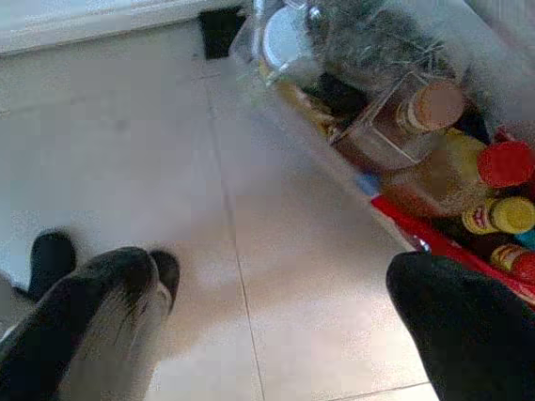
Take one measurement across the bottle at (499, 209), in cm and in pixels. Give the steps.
Physical span ≈ 2.5 cm
Opposite edges: (499, 199), (500, 230)
Span in the image = sqrt((500 - 499)^2 + (230 - 199)^2) = 31 px
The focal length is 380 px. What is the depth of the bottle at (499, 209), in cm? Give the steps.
Depth = focal length * physical span / span in the image = 380 * 2.5 / 31 = 30.6 cm
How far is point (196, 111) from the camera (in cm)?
62.0
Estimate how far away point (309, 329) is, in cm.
64.0
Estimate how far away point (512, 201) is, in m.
0.297
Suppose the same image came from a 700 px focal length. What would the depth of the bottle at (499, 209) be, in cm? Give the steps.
Depth = focal length * physical span / span in the image = 700 * 2.5 / 31 = 56.5 cm
